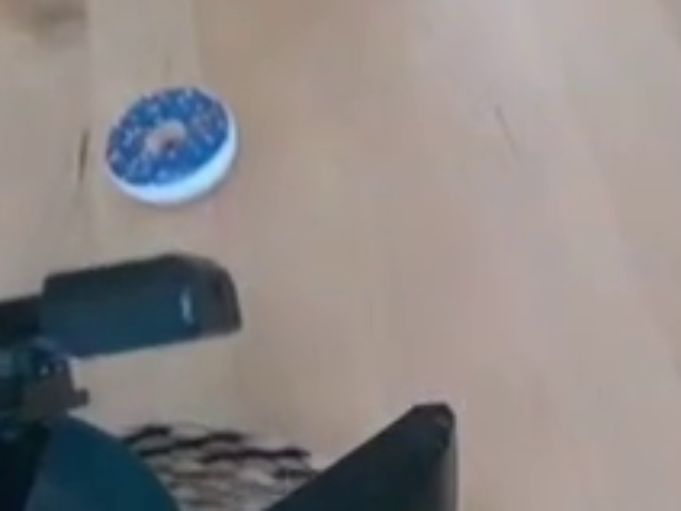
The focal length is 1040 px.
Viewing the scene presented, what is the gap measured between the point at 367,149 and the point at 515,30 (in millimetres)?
80

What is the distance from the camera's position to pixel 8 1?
0.535 metres

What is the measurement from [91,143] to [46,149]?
0.064ft

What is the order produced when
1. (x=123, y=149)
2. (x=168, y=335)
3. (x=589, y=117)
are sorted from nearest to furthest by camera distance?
(x=168, y=335)
(x=589, y=117)
(x=123, y=149)

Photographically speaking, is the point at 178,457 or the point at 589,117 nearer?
the point at 178,457

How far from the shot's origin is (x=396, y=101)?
0.421m

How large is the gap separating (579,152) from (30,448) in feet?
0.688

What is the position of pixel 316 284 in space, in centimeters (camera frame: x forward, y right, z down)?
(38.0, -0.7, 1.0)

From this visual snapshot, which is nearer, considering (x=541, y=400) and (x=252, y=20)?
(x=541, y=400)

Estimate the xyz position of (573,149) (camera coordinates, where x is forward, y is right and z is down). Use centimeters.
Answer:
(37.9, 8.7, -4.0)

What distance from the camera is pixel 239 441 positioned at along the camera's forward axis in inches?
13.55

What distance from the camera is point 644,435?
0.306m

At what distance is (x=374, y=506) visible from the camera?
3.21 inches

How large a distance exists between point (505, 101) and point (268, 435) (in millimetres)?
157

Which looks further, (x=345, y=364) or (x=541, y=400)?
(x=345, y=364)

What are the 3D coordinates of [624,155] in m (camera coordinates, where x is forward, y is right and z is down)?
(0.370, 0.104, -0.037)

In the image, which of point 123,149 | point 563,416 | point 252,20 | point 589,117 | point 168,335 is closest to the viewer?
point 168,335

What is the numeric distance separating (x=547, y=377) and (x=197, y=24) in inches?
9.64

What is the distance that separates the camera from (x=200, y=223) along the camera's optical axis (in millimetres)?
414

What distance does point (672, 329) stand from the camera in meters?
0.324

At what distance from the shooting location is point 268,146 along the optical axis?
428mm

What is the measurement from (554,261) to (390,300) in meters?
0.058

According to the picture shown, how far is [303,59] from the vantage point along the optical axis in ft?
1.483
